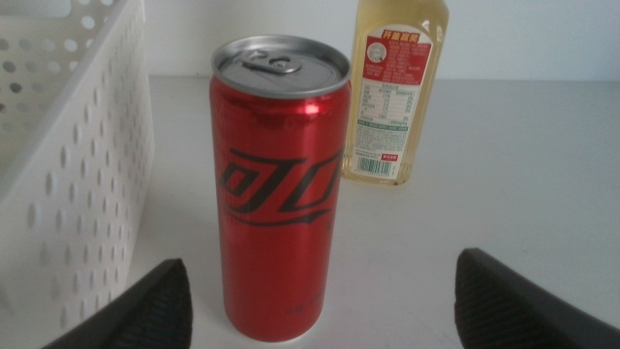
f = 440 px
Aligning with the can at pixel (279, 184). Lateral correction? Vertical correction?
1.5 cm to the left, 0.8 cm up.

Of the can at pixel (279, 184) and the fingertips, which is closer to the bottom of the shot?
The fingertips.

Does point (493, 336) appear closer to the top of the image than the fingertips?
No.

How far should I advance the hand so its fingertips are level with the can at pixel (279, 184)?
5.5 cm.

